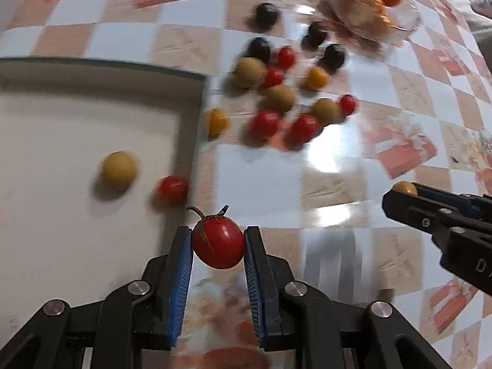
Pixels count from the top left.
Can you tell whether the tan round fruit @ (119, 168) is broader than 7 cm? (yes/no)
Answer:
No
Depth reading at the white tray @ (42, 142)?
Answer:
19.8 cm
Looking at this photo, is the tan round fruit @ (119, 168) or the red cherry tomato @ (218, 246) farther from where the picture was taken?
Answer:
The tan round fruit
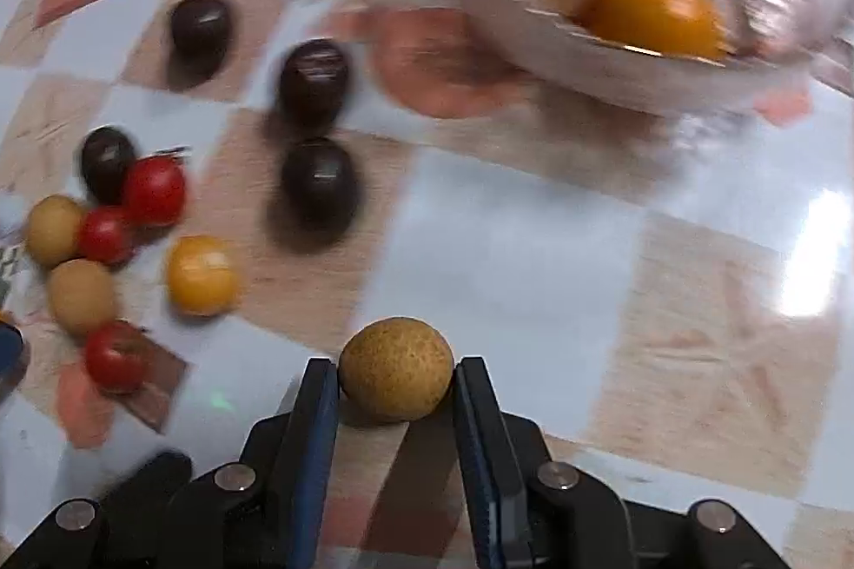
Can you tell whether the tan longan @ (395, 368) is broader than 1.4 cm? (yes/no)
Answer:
Yes
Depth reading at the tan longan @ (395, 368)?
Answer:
11.3 cm
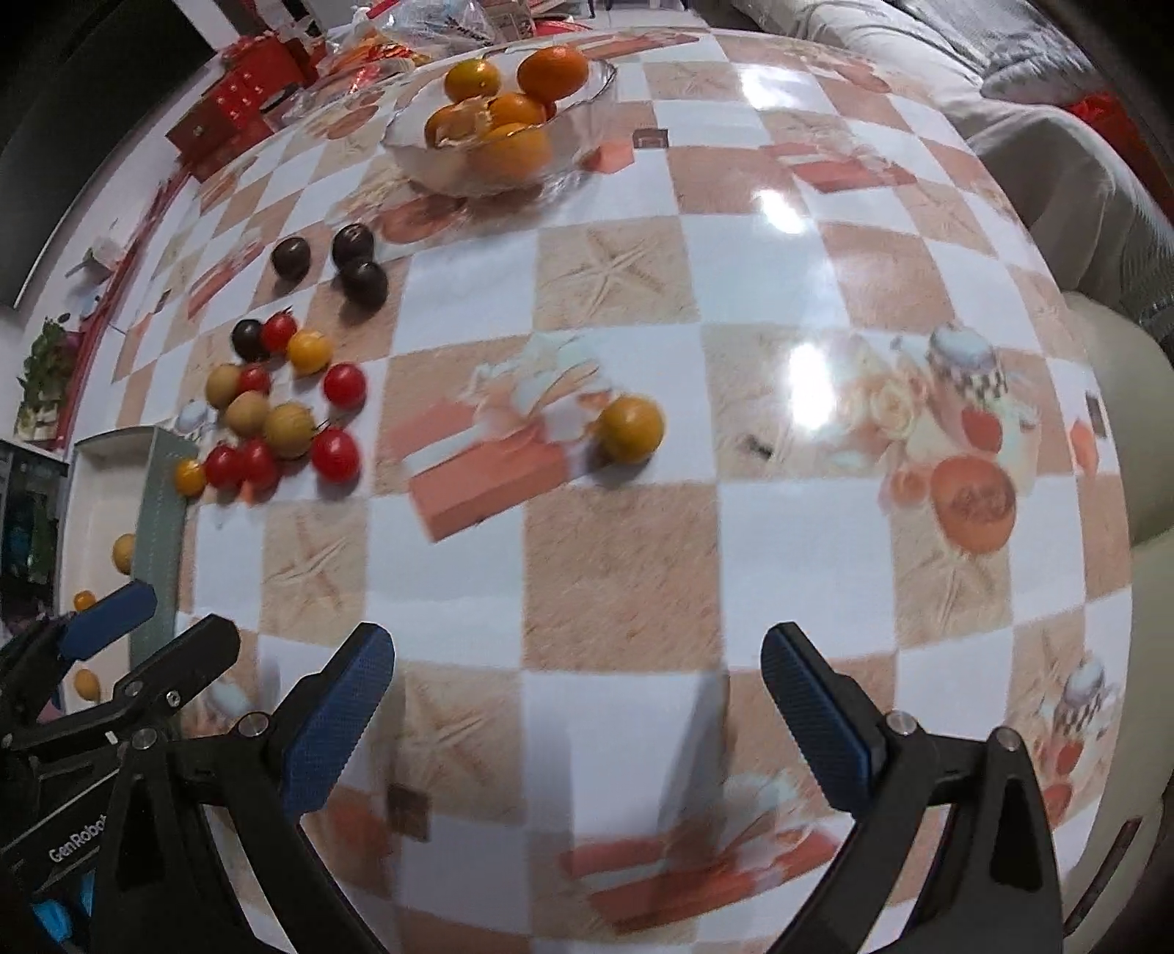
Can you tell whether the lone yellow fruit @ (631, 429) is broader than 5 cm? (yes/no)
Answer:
No
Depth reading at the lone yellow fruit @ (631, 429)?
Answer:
13.9 cm
